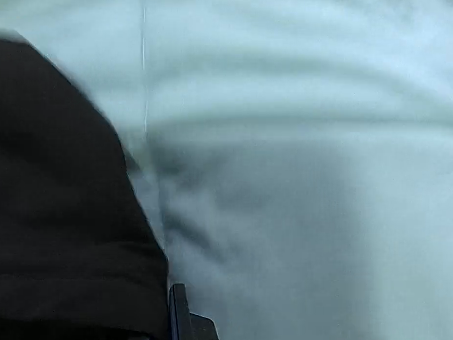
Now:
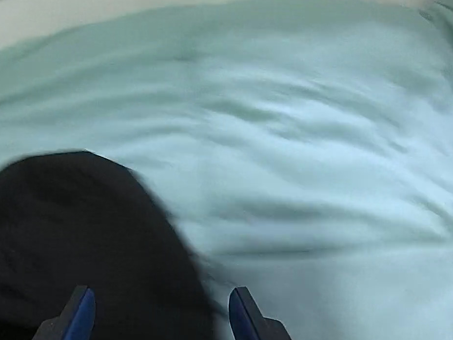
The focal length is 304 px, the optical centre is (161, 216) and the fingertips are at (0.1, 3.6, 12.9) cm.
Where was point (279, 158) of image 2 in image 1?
[248, 11]
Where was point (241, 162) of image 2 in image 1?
[194, 16]
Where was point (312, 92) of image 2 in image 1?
out of view
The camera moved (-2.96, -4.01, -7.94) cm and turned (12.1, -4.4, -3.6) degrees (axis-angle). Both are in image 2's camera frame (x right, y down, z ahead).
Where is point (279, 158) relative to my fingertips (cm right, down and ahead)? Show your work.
In image 1: (248, 11)
Lens distortion: too large to triangulate
Depth ≈ 25.0 cm
Right of the camera ≈ 10.3 cm
Down from the camera ≈ -5.1 cm
Offset = (right, down, depth) − fingertips = (10.3, -5.1, 25.0) − (0.1, 3.6, 12.9) = (10.2, -8.7, 12.1) cm
Would closing now pinch that exact spot? no
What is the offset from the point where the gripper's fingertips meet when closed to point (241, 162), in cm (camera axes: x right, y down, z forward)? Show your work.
In image 1: (194, 16)
Lens distortion: too large to triangulate
Depth ≈ 25.8 cm
Right of the camera ≈ 7.0 cm
Down from the camera ≈ -4.7 cm
Offset = (right, down, depth) − fingertips = (7.0, -4.7, 25.8) − (0.1, 3.6, 12.9) = (6.9, -8.3, 12.9) cm
Would closing now pinch that exact spot? no
